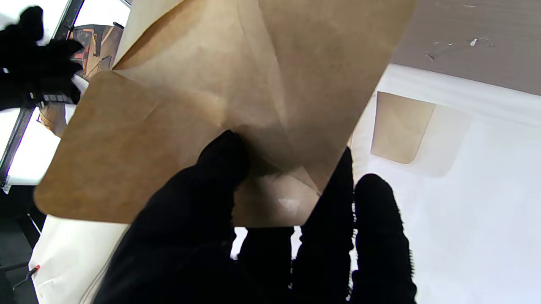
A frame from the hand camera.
Identify the one closer to the camera: the point at (x=17, y=226) or the point at (x=383, y=118).
=> point at (x=383, y=118)
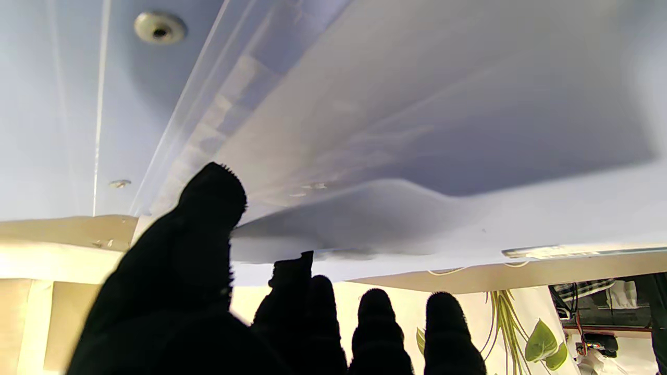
Identify the one closer to the camera: the point at (x=37, y=305) or the point at (x=42, y=116).
=> point at (x=42, y=116)
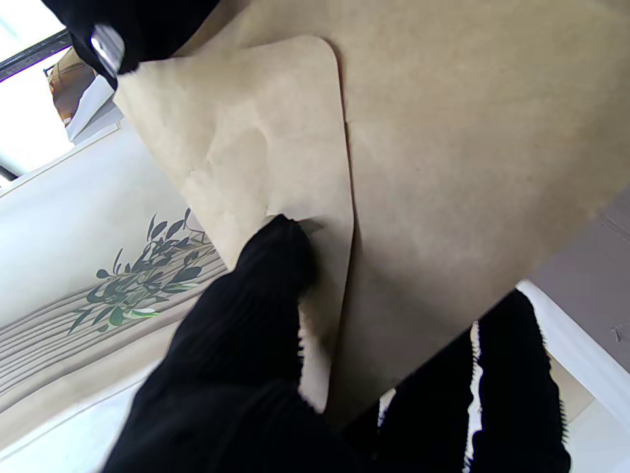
Identify the one closer to the camera: the point at (x=28, y=20) or the point at (x=615, y=426).
=> point at (x=615, y=426)
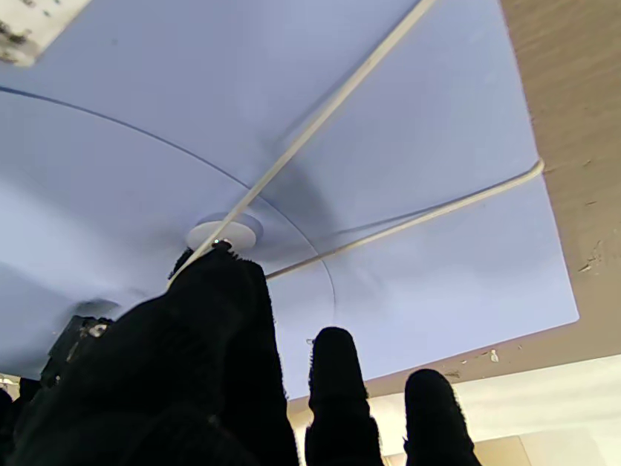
Identify the one closer to the camera: the point at (x=258, y=115) or the point at (x=18, y=229).
=> point at (x=258, y=115)
